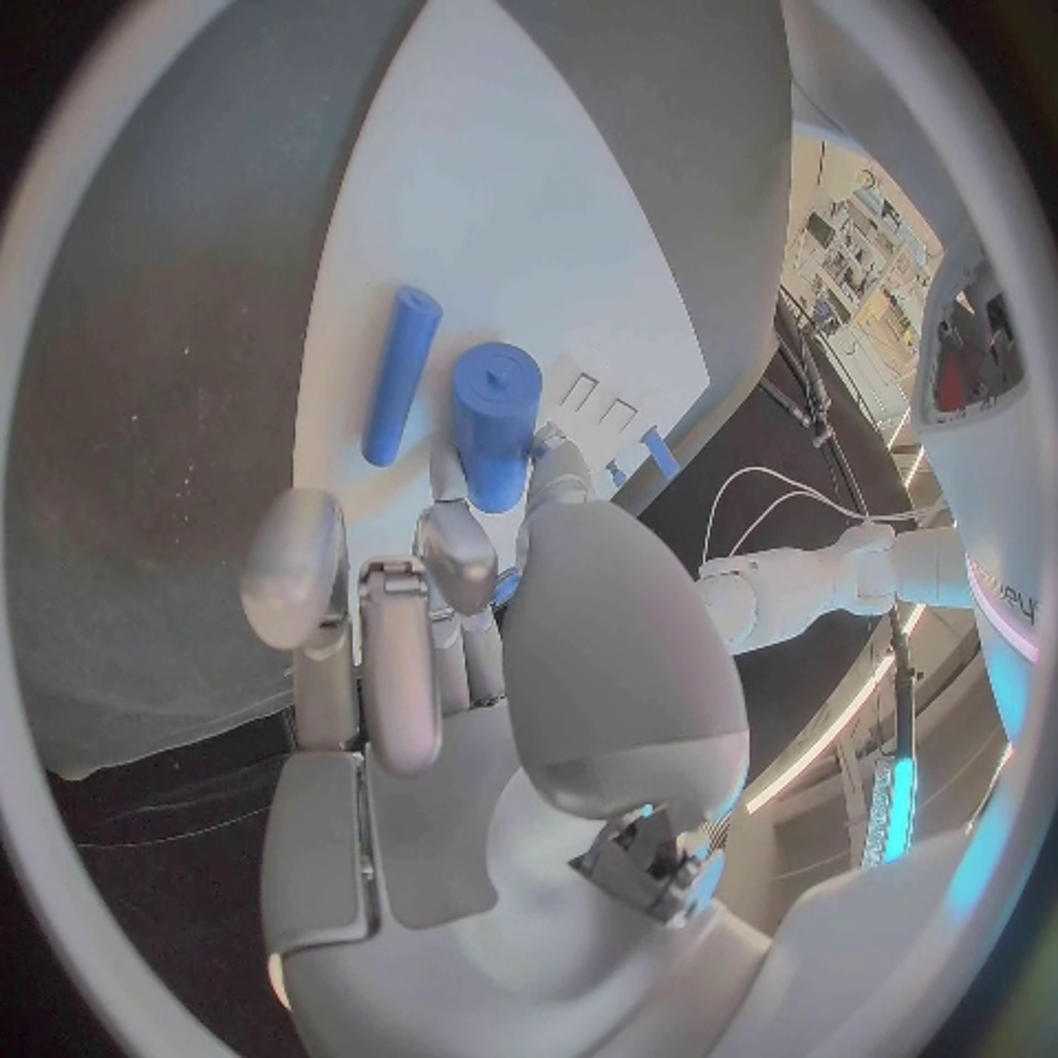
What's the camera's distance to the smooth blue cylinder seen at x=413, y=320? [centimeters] About 7.0 cm from the camera.
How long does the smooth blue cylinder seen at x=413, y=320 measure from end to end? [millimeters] It comes to about 49 mm.
